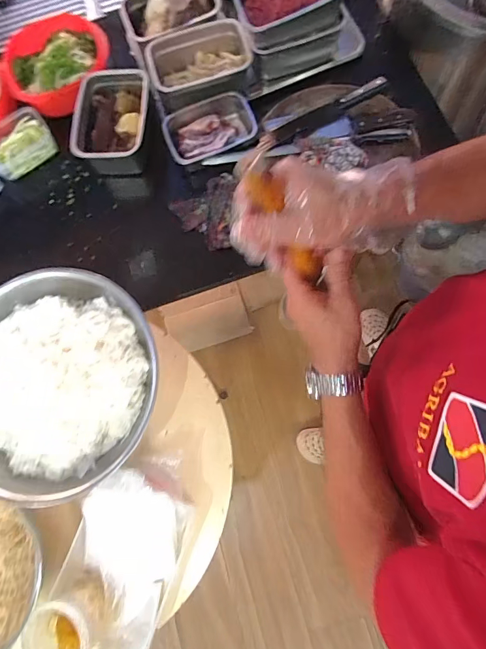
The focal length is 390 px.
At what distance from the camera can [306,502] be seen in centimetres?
131.9

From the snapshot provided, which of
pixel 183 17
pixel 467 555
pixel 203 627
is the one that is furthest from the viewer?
pixel 203 627

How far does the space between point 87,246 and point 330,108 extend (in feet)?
1.911

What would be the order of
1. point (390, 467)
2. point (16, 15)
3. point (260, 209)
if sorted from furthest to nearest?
point (16, 15), point (390, 467), point (260, 209)

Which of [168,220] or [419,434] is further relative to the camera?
[168,220]

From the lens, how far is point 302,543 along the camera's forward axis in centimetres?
128.7

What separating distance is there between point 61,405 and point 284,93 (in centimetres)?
78.3

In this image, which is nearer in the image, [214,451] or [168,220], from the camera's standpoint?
[214,451]

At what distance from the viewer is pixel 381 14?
0.893m

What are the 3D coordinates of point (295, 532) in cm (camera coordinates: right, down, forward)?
(17.4, 68.7, 129.4)

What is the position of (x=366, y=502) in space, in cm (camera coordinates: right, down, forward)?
(12.0, 17.3, 38.0)

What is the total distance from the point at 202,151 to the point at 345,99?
0.310 meters

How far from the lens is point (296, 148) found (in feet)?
2.583

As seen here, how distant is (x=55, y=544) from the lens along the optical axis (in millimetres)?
633

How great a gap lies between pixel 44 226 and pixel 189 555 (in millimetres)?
703

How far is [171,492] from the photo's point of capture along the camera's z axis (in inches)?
23.07

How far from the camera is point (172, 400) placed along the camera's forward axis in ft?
2.322

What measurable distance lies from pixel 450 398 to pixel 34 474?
62.0 cm

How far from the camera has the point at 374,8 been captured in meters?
0.880

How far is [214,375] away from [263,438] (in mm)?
283

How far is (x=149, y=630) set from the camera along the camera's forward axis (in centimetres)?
58.2

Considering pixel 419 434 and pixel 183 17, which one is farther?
pixel 183 17

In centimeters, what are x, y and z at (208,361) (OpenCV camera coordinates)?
(-12.7, 13.4, 141.5)
